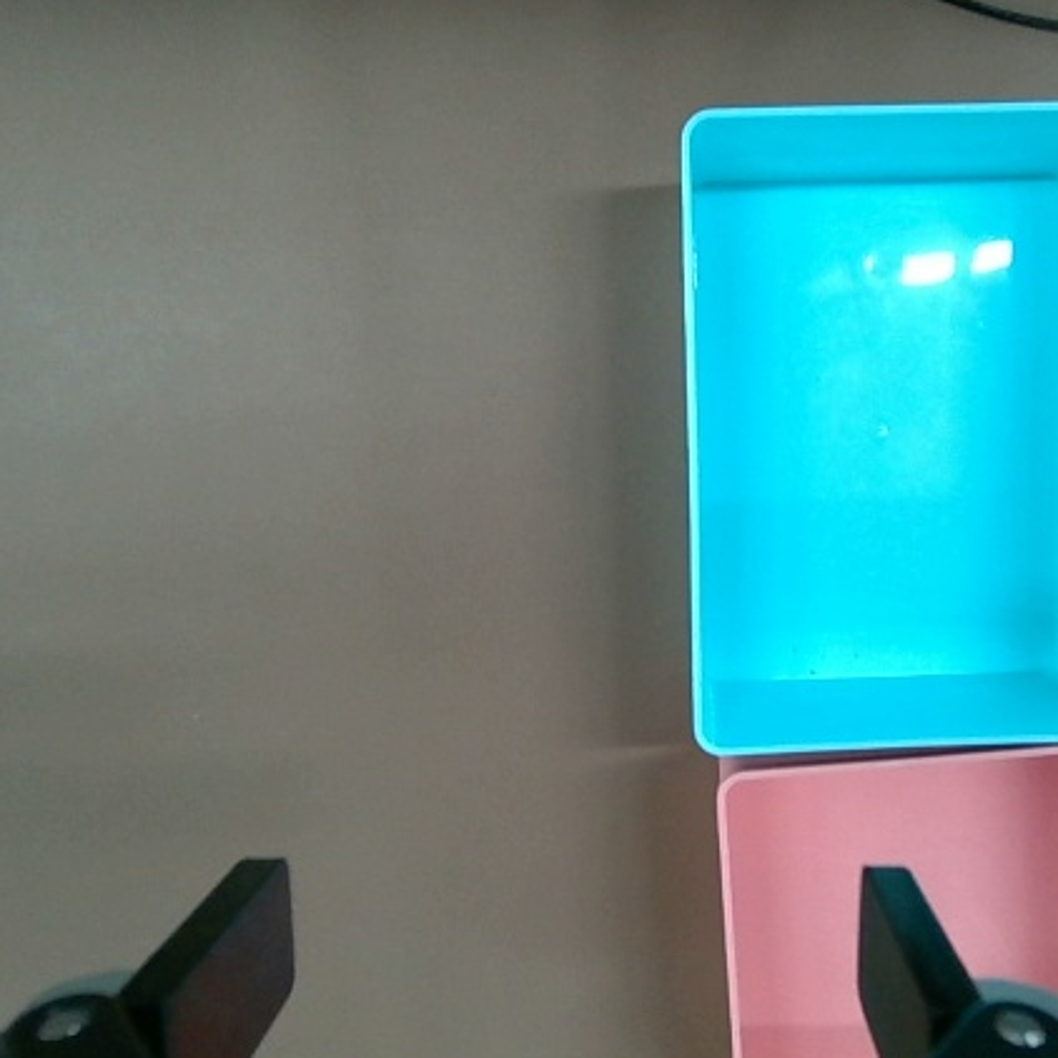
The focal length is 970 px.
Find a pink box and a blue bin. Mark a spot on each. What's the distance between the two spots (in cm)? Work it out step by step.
Pink box: pixel (1034, 846), depth: about 61.3 cm
Blue bin: pixel (928, 287), depth: about 57.6 cm
Gap across the image: about 35.4 cm
Depth gap = 61.3 - 57.6 = 3.7 cm
Total distance = sqrt(gap across the image^2 + depth gap^2) = sqrt(35.4^2 + 3.7^2) = 35.6 cm
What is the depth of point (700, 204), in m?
0.568
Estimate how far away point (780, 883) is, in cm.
61.3
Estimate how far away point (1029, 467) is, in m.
0.588
